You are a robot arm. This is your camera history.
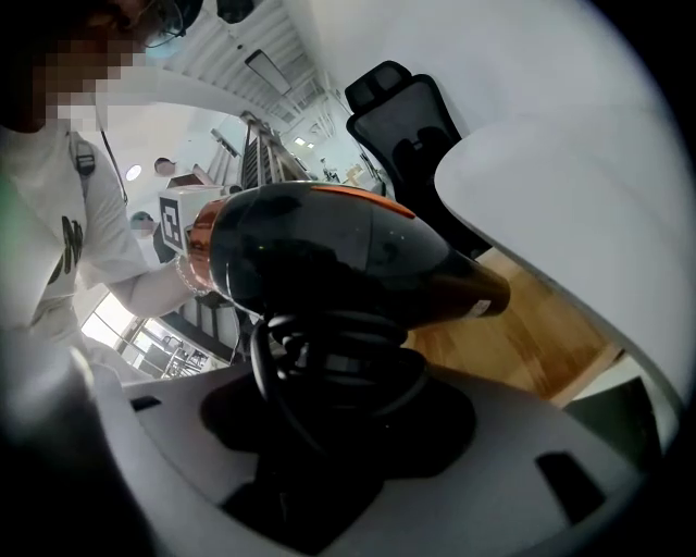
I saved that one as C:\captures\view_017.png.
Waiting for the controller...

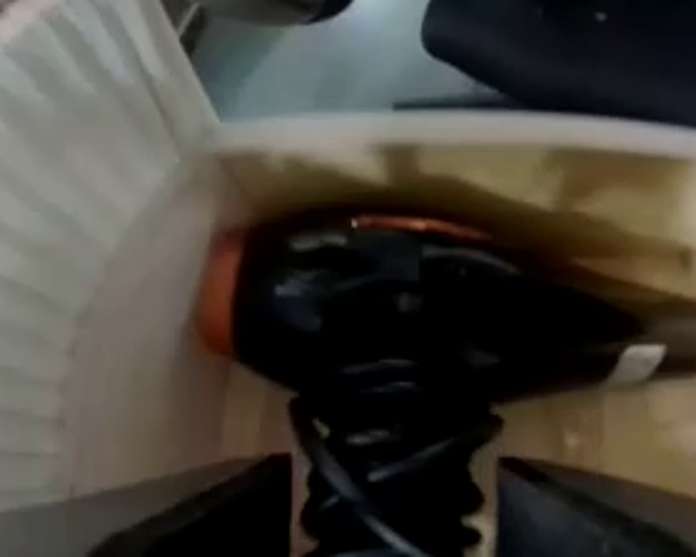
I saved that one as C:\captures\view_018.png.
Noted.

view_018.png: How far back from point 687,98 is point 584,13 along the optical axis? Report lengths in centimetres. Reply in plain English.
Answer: The depth gap between point 687,98 and the farther point 584,13 is 6.4 cm.
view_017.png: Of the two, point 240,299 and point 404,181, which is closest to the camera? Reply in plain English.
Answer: Between point 240,299 and point 404,181, the lens is nearest to point 240,299.
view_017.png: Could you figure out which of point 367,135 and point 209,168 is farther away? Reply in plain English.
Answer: Given point 367,135 and point 209,168, the farther one from the lens is point 209,168.
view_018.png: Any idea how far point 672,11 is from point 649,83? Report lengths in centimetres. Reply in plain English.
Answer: Measured point to point, point 672,11 and point 649,83 are 22.9 cm apart.
